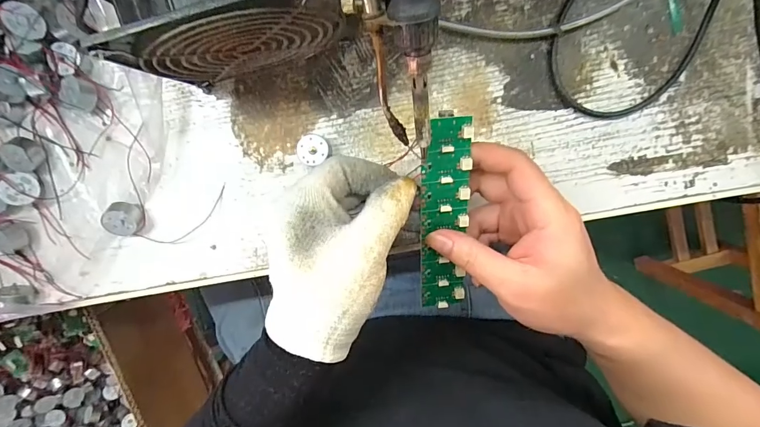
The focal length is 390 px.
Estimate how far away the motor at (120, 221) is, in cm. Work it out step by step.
Edge pixels: (100, 219), (145, 219)
Real size: about 3.4 cm
Size in pixels = 145 - 100 = 45 px
Depth = focal length * real size / size in pixels = 390 * 3.4 / 45 = 29.5 cm
